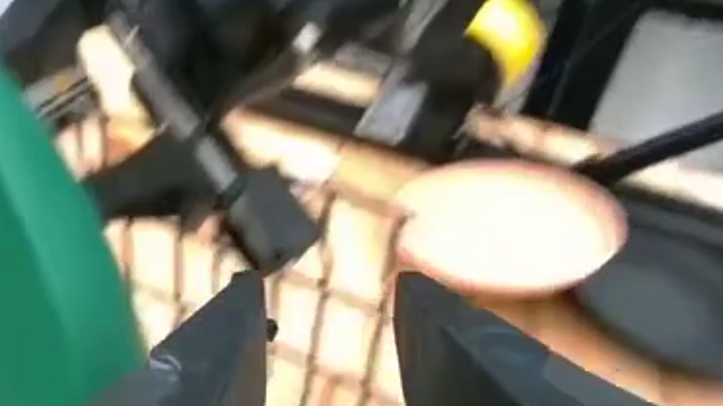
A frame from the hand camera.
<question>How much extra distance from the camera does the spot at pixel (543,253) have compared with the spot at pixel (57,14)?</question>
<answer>About 383 mm.</answer>
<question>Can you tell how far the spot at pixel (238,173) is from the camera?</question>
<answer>About 226 mm.</answer>
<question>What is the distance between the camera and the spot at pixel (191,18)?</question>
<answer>About 220 mm.</answer>
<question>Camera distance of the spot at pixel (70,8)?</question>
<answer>About 221 mm.</answer>
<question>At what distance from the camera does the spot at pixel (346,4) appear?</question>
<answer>About 210 mm.</answer>
